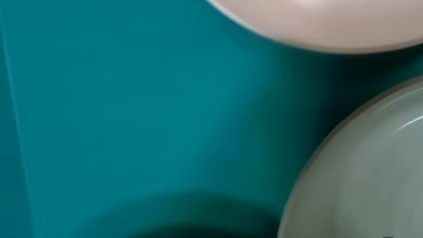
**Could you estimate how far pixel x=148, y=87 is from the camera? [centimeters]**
Estimated at 19 centimeters.

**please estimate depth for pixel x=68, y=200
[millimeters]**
The camera is 219 millimeters from pixel x=68, y=200.

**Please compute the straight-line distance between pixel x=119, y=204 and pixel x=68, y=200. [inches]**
~1 inch

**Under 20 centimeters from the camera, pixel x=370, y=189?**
Yes.

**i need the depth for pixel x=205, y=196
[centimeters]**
Close to 19 centimeters.

